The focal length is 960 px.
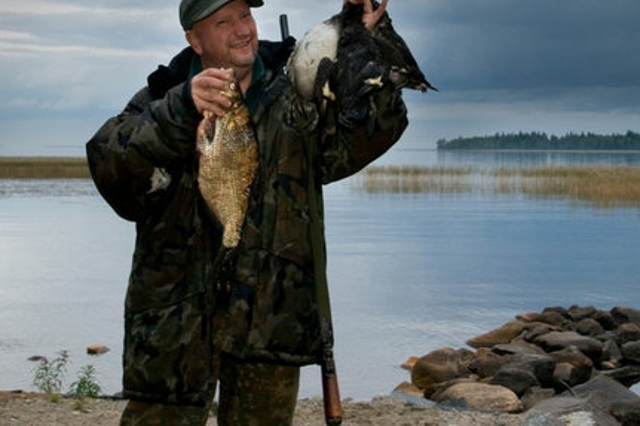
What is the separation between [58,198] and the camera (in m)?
63.8

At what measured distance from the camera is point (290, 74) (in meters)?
3.92

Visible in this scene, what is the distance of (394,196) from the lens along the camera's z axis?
68.3 metres

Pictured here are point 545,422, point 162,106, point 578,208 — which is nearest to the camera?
point 162,106

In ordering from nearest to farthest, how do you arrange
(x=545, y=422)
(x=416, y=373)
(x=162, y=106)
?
(x=162, y=106) → (x=545, y=422) → (x=416, y=373)

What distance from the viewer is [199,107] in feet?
11.7

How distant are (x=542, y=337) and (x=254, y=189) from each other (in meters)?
15.3

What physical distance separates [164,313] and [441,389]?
10197 millimetres

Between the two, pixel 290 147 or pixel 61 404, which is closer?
pixel 290 147

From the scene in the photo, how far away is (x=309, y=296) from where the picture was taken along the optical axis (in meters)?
3.94

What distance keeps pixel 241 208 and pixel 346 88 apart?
642mm

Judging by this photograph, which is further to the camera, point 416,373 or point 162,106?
point 416,373

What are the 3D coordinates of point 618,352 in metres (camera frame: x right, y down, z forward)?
(5.73, 2.68, 18.43)

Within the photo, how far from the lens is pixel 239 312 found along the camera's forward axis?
3.91 metres

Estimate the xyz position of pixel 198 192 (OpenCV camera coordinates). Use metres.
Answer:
(-0.50, -0.09, 3.97)

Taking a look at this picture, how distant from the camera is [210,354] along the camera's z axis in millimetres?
3996

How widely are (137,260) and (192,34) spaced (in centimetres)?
97

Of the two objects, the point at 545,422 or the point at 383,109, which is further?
the point at 545,422

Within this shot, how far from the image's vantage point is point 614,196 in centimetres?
5799

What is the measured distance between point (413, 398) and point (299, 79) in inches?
266

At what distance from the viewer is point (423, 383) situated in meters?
15.2

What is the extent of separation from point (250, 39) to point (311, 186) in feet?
2.16

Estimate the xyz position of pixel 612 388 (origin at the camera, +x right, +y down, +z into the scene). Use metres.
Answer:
(4.09, 2.45, 13.44)
